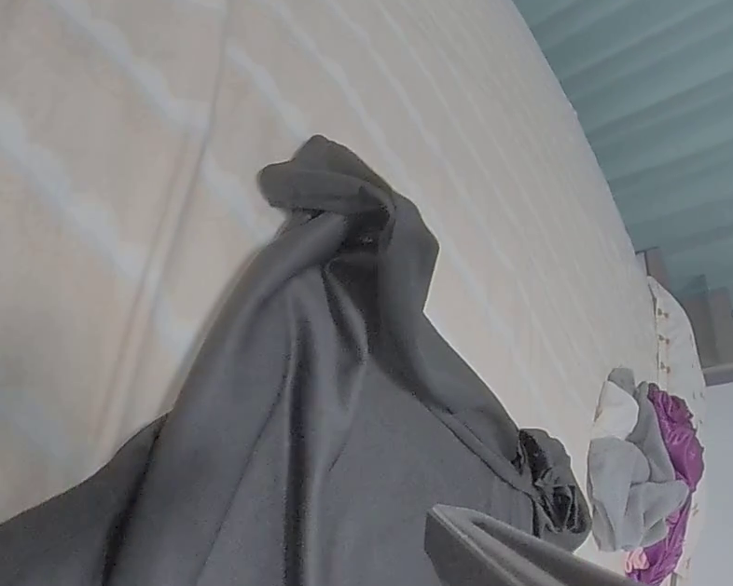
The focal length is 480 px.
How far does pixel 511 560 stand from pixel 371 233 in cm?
19.7

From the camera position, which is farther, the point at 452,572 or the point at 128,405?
the point at 128,405

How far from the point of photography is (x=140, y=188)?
0.191 m

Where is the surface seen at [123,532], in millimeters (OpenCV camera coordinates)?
(-84, 90, 151)

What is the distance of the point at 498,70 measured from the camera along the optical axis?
2.357ft

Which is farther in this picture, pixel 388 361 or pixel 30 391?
pixel 388 361

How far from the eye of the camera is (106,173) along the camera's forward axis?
179 mm

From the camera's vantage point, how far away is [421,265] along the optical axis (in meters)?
0.257

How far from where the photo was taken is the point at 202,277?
209 millimetres

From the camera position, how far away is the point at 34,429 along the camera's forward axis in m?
0.138

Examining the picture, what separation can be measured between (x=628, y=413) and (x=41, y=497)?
0.759 m

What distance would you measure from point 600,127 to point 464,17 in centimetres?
103.5

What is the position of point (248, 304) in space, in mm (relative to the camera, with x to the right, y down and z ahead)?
(-52, 5, 213)

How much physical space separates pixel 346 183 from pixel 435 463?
7.69 inches

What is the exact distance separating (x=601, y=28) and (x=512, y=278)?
122.1 centimetres

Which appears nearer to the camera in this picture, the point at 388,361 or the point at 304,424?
the point at 304,424

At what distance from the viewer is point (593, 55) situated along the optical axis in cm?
136.8

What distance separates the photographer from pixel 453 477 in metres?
0.342

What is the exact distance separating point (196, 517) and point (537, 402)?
0.414 meters

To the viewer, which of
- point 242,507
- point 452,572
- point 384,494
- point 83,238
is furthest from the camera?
point 384,494

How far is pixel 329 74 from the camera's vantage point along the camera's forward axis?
0.332 metres

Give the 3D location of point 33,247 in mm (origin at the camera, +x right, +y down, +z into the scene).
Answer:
(-122, -17, 149)

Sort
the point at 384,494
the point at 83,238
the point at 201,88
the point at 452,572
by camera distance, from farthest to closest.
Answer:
the point at 384,494 → the point at 201,88 → the point at 83,238 → the point at 452,572
